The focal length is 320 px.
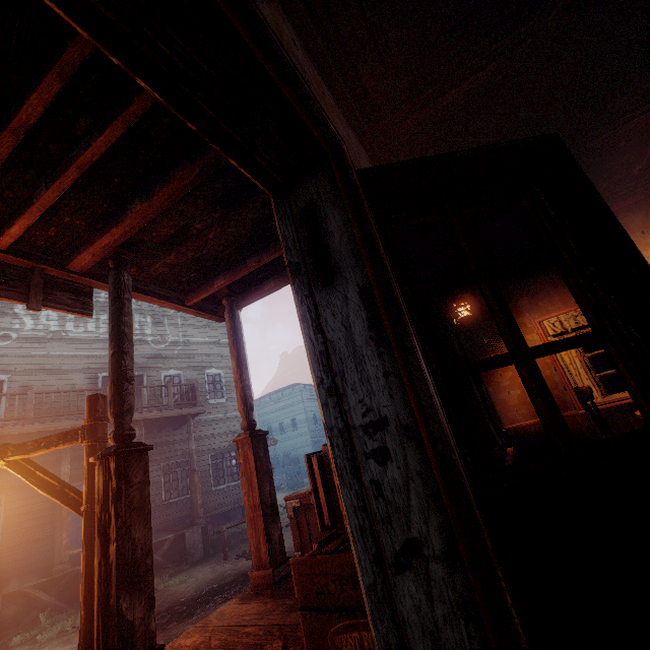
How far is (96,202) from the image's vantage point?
9.99 feet

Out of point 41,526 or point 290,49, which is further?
point 41,526

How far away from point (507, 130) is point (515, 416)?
14.6ft

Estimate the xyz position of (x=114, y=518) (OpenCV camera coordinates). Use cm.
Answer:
(-162, 149, 250)

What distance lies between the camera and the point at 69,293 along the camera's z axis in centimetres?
353

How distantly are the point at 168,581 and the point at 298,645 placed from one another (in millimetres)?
8645

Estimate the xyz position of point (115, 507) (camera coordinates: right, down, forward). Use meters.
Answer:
(-1.63, 1.42, 2.53)

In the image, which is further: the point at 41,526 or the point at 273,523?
the point at 41,526

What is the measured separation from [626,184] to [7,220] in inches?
319

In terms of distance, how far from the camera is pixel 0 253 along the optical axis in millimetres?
3057

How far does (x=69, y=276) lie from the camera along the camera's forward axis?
11.7 ft

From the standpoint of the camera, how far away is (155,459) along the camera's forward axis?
1338 centimetres

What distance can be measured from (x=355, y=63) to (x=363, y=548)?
10.4ft

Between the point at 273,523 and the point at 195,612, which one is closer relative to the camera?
the point at 273,523

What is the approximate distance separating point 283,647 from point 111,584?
52.5 inches

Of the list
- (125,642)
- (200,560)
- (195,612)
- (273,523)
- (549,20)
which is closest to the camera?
(125,642)

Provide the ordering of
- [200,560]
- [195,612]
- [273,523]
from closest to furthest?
[273,523] < [195,612] < [200,560]

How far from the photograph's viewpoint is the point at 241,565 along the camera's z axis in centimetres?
866

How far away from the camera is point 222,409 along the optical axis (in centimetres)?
1605

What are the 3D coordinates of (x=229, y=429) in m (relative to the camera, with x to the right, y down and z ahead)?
(-4.68, 5.07, 15.84)

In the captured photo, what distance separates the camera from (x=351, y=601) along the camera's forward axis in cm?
195

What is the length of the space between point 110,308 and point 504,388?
606cm

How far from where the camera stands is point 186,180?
9.31ft
